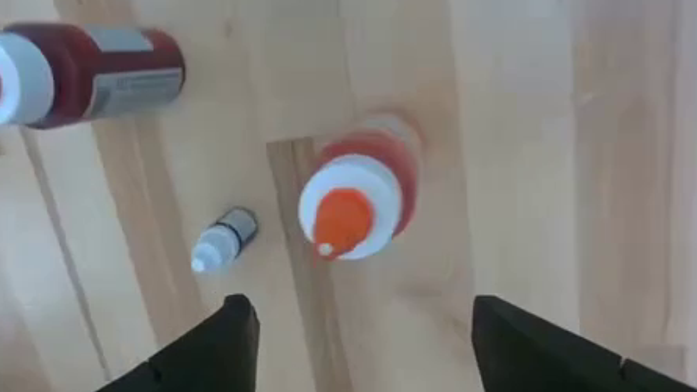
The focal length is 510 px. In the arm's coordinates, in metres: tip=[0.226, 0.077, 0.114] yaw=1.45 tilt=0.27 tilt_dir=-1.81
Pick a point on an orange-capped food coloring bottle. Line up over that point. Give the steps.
Orange-capped food coloring bottle: at (351, 203)
Spot straight below the gripper: (418, 179)
Gap right in the picture: about -0.009 m
Gap up in the picture: about 0.017 m, ignoring height (the point only appears below the landing spot because of the viewpoint)
Picture right, in the arm's axes = (cos(yaw), sin(yaw)) = (cos(1.45), sin(1.45)) = (0.121, 0.993)
Picture up, in the arm's axes = (-sin(yaw), cos(yaw)) = (-0.993, 0.121)
Move = gap right * picture right + gap up * picture up = -0.009 * (0.121, 0.993) + 0.017 * (-0.993, 0.121) = (-0.018, -0.007) m
Target = tip + move = (0.226, 0.077) + (-0.018, -0.007) = (0.208, 0.070) m
Distance to move = sqrt((-0.018)^2 + (-0.007)^2) = 0.019 m
Lined up already (within 0.02 m)? 0.019 < 0.02, so yes
